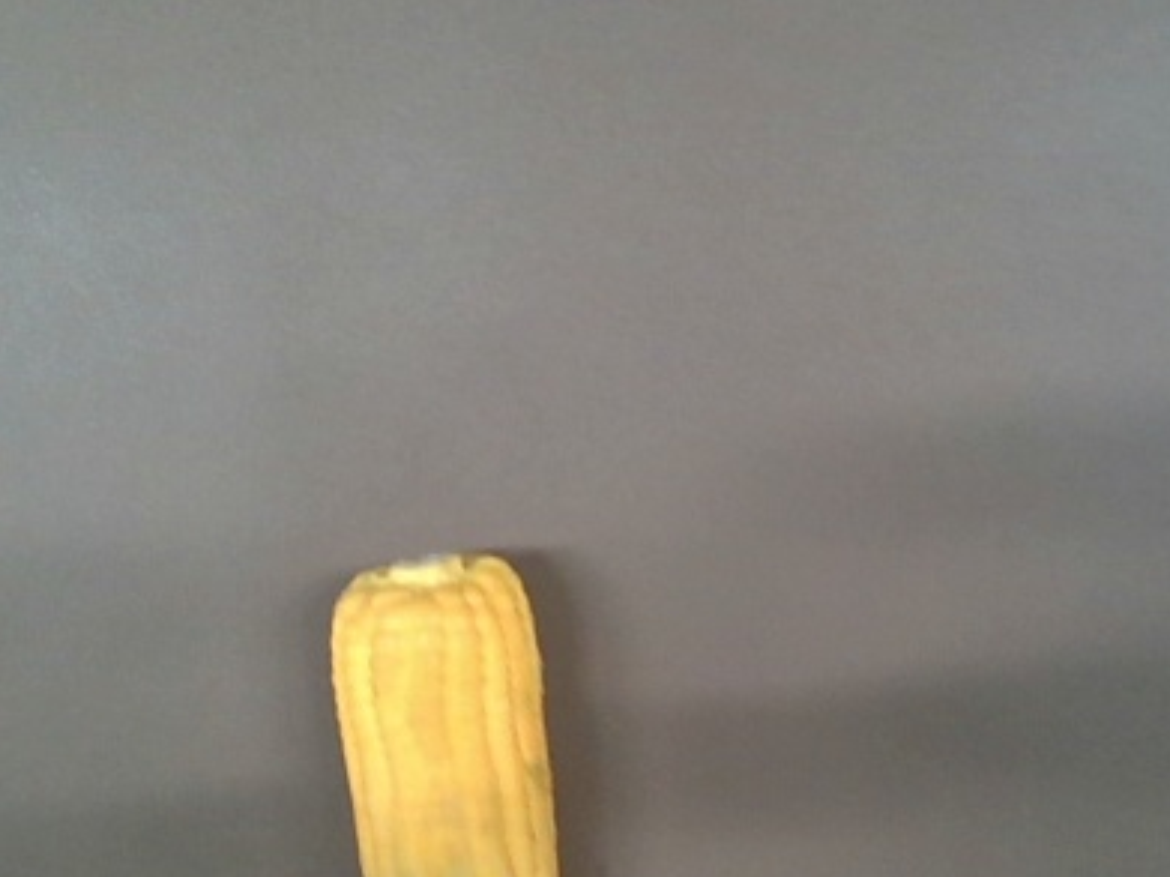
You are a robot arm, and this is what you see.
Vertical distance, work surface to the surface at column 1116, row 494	0cm
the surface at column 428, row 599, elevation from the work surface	4cm
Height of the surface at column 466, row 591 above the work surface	4cm
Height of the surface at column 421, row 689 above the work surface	5cm
